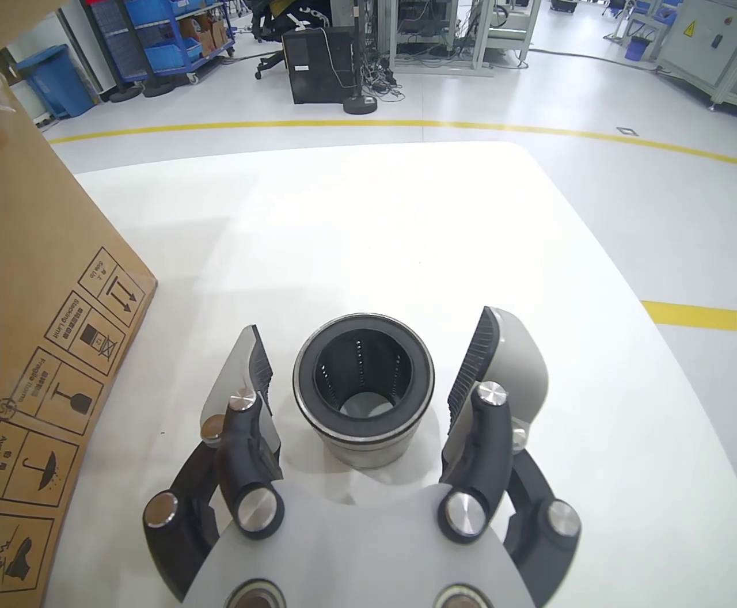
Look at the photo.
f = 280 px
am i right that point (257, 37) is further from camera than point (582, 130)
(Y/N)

Y

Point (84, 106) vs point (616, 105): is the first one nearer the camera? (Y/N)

N

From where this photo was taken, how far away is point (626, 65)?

Approximately 2.56 m

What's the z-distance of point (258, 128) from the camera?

Approximately 1.93 m

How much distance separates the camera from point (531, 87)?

Approximately 2.16 m

